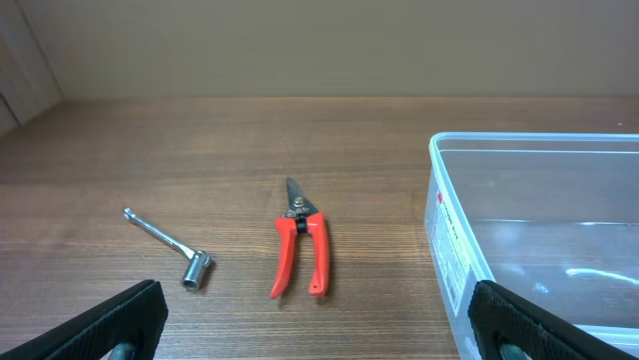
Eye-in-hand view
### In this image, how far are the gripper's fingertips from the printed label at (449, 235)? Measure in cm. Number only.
15.3

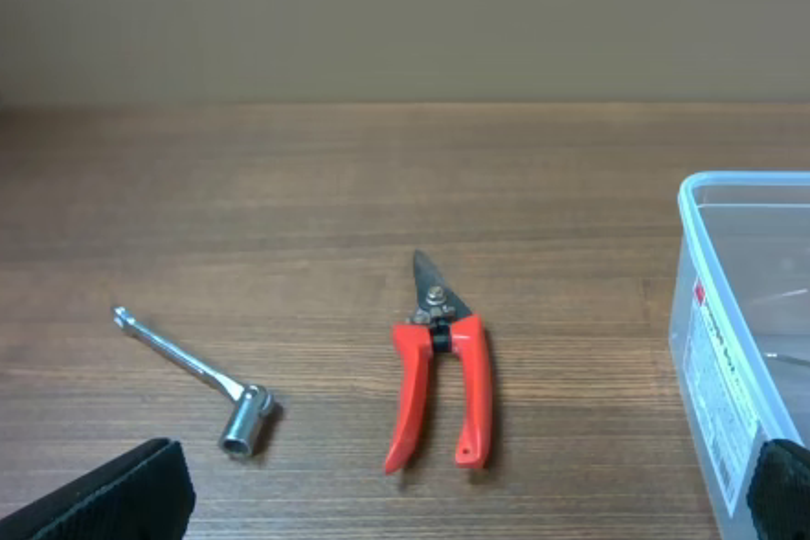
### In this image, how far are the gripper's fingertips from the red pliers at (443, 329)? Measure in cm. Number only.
24.3

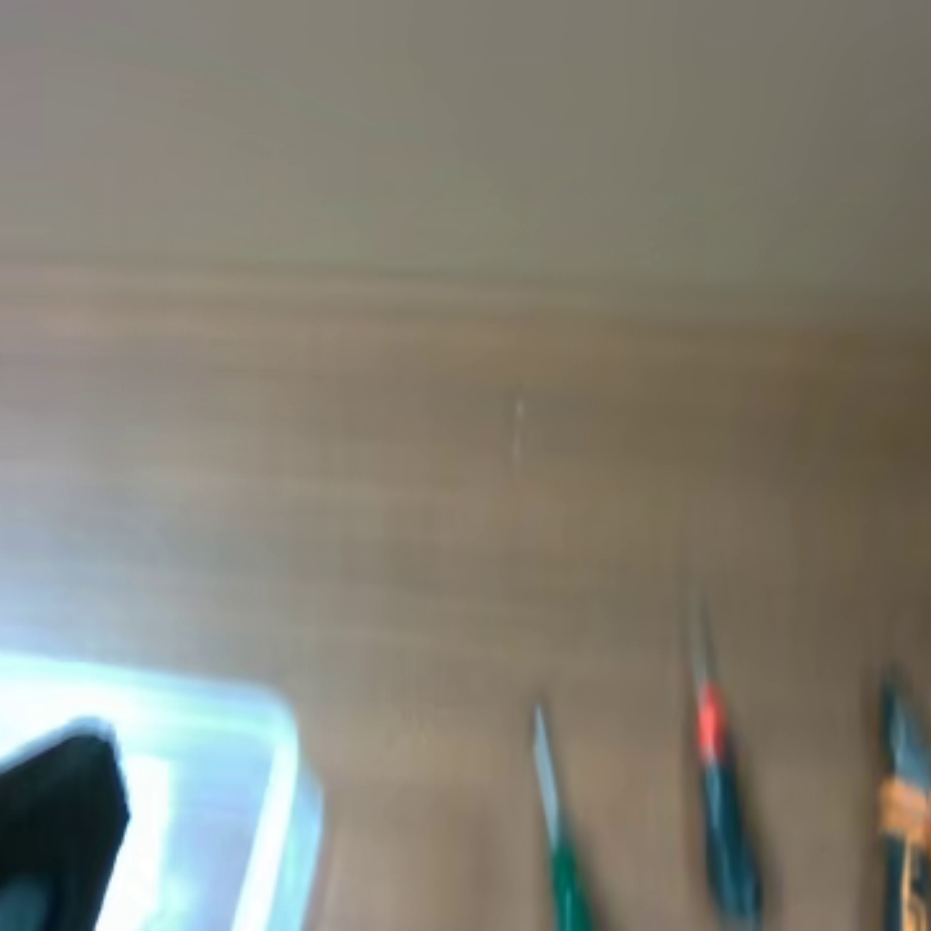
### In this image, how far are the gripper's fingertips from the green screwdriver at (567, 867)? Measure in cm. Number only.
31.1

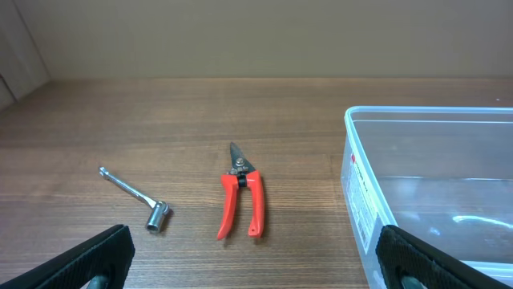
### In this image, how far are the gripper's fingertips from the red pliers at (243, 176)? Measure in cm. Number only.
24.5

